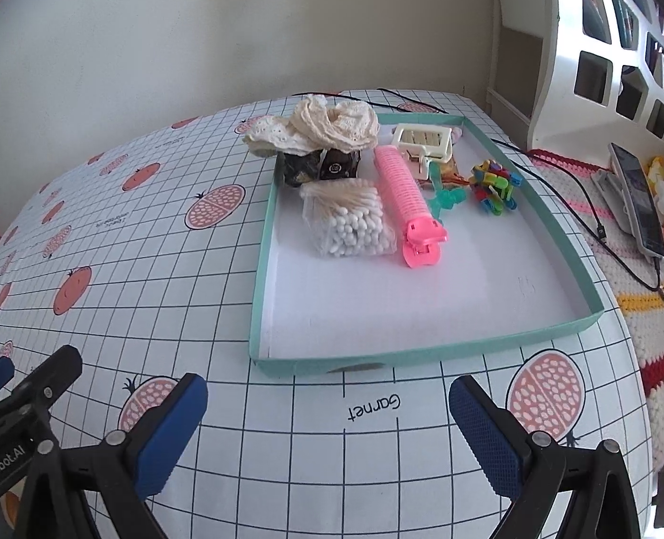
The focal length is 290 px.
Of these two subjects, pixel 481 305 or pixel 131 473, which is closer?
pixel 131 473

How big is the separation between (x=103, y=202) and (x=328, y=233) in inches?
15.62

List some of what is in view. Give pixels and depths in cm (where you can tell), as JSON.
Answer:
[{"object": "phone", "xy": [635, 198]}, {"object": "cream lace scrunchie", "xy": [315, 129]}, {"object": "black cable", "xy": [600, 231]}, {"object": "pink hair roller clip", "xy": [408, 199], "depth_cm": 19.8}, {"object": "green clip", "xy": [449, 195], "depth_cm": 21.7}, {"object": "white clip", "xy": [423, 141], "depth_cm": 23.1}]

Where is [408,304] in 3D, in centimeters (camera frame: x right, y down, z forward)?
(5.0, 2.3, 18.5)

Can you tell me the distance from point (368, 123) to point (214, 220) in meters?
0.168

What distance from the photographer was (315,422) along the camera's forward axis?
0.146 m

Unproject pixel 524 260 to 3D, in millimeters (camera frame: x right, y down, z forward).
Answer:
(154, -10, 198)

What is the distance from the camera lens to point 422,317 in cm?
17.8

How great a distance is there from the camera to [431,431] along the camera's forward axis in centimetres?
13.5

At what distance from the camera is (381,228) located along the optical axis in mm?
193

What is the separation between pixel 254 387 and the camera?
0.161m

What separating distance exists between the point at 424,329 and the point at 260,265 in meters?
0.111

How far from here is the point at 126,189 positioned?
14.05 inches

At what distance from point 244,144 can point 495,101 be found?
50.2 centimetres

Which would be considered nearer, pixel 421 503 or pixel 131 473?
pixel 131 473

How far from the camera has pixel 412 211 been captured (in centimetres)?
19.3

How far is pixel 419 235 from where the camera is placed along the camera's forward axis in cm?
18.1

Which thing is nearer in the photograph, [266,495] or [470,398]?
[470,398]
